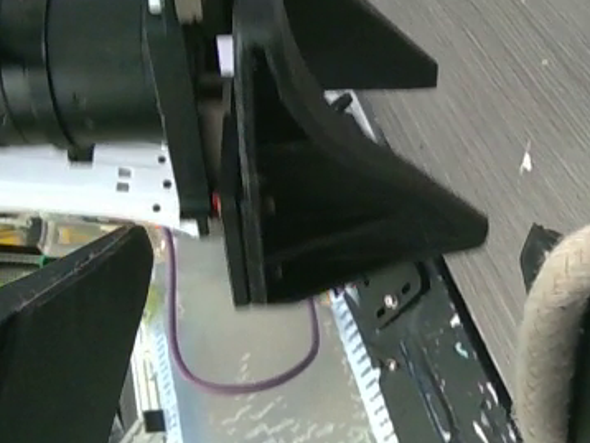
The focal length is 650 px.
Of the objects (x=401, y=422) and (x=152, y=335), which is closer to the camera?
(x=401, y=422)

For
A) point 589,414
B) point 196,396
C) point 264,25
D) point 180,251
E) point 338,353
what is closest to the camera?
point 589,414

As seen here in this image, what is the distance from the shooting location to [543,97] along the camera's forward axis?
16.59 inches

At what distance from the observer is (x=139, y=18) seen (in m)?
0.18

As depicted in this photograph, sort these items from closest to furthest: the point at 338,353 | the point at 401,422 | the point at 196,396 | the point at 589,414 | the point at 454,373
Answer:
the point at 589,414 < the point at 454,373 < the point at 401,422 < the point at 338,353 < the point at 196,396

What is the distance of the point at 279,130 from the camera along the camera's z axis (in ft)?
0.52

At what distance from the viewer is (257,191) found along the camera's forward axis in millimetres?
170

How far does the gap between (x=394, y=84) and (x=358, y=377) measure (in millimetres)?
336

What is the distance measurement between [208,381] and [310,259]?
1.990 feet

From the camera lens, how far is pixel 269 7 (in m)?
0.14

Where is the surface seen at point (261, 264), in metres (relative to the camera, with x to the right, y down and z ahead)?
(-0.009, 0.012, 0.187)

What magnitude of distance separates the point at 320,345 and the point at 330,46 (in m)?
0.39

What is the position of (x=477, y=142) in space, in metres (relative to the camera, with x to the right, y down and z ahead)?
(0.135, -0.058, 0.469)

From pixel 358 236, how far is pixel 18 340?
0.12m

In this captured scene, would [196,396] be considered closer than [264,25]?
No

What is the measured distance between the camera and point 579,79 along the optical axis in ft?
1.31

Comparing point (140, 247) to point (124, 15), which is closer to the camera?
point (140, 247)

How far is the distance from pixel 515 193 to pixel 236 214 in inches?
12.17

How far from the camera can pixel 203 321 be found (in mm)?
805

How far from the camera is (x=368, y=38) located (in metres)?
0.26

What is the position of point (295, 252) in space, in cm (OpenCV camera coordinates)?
(0.1, 0.9, 19.8)

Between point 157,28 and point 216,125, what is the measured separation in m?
0.04

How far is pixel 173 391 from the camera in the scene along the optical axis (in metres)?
0.84
